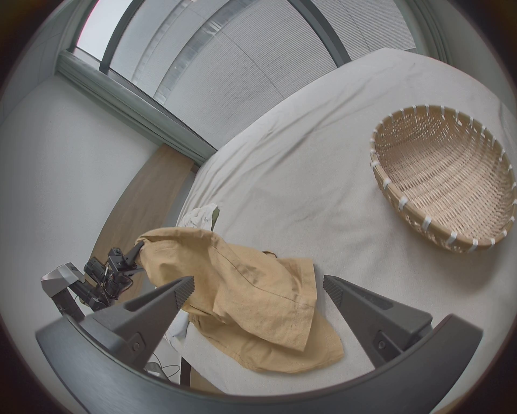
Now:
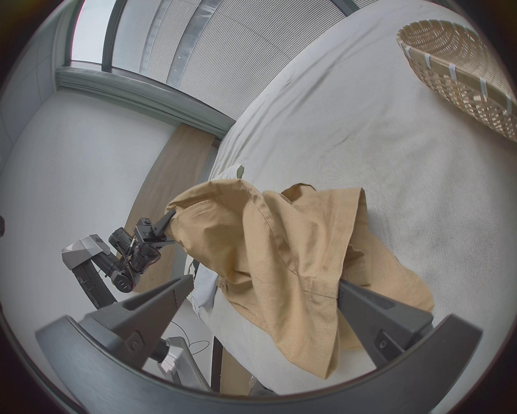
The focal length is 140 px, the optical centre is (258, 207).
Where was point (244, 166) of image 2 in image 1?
[220, 209]
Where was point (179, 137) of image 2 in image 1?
[159, 157]
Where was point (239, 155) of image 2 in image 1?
[216, 194]
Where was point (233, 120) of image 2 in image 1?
[214, 149]
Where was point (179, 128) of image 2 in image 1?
[160, 148]
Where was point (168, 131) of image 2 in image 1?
[149, 149]
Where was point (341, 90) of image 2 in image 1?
[311, 164]
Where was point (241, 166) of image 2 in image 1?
[217, 208]
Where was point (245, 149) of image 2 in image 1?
[222, 191]
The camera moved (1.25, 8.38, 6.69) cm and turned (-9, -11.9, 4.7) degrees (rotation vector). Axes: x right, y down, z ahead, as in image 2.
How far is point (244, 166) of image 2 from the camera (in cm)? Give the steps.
In image 1: (220, 209)
Lens distortion: small
With the camera's turn undone = (220, 209) rotated by (9, 11.9, -4.7) degrees = (249, 189)
Disparity in y = 189 - 166 = 23 px
Pixels from centre = 189 - 207 = -18 px
Depth = (focal length * move down - pixels from centre * move ahead) / disparity = (140 * 8.38 - (-18) * 6.69) / 23 = (1173.2 - (-120.42)) / 23 = 1293.62 / 23 = 56.2 cm
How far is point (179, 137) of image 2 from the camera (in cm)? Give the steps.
In image 1: (159, 157)
Lens distortion: too large to triangulate
Depth by eye ~ 112.8 cm
